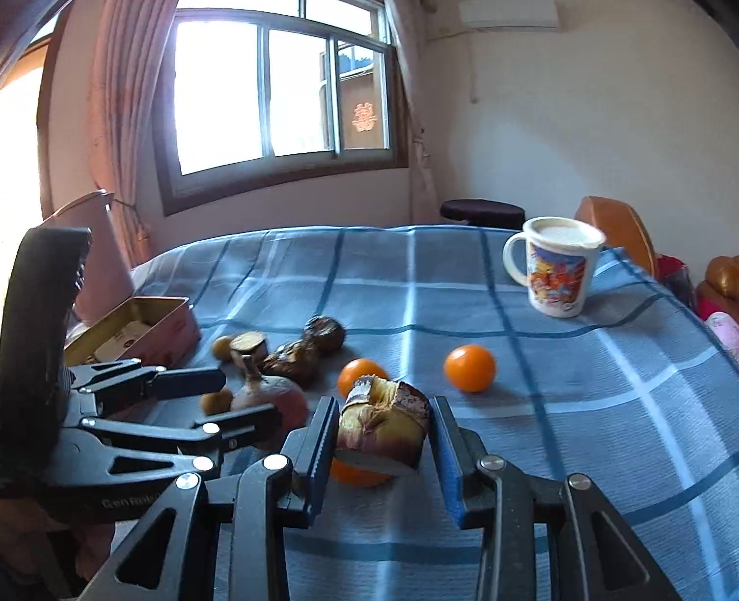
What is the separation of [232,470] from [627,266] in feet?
1.569

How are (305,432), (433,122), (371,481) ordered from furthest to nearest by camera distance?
(433,122) > (371,481) > (305,432)

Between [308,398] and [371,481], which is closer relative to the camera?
[371,481]

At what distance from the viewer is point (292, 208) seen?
5.092 ft

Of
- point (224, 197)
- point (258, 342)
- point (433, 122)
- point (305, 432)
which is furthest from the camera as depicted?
point (433, 122)

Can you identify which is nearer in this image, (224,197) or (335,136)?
(224,197)

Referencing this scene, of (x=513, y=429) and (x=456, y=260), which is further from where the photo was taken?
(x=456, y=260)

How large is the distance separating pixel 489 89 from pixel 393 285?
2376 millimetres

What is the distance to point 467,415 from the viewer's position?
191mm

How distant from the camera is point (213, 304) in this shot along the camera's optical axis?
37.6 centimetres

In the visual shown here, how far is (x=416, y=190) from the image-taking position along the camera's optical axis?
231.0 cm

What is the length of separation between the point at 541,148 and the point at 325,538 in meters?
2.476

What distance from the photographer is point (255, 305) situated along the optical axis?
35.4 cm

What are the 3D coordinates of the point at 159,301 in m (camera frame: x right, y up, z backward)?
(-0.265, 0.004, -0.314)

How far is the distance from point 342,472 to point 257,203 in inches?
57.66

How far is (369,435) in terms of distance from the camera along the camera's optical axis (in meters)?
0.090

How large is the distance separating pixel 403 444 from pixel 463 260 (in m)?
0.335

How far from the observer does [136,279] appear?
504mm

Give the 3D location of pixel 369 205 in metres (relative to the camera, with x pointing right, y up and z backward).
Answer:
(-0.006, 0.661, -2.022)

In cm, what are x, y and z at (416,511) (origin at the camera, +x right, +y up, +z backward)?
(2.4, -11.1, -13.0)

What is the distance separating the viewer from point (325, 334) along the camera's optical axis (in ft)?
0.866

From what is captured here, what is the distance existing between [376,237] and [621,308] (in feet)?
1.115

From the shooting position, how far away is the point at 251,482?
63 millimetres
